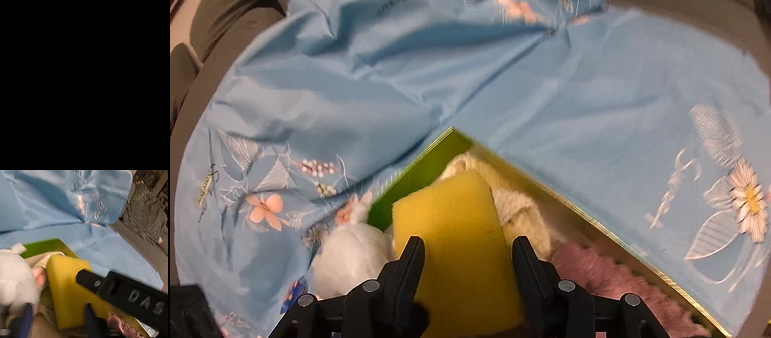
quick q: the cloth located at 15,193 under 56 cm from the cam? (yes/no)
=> Yes
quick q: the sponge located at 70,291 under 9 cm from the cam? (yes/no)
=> No
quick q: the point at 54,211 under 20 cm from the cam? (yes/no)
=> No
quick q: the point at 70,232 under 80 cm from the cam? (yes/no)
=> Yes
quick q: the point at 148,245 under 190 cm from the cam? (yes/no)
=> Yes
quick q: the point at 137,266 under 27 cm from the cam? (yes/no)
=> No
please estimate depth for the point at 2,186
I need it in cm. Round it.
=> 23
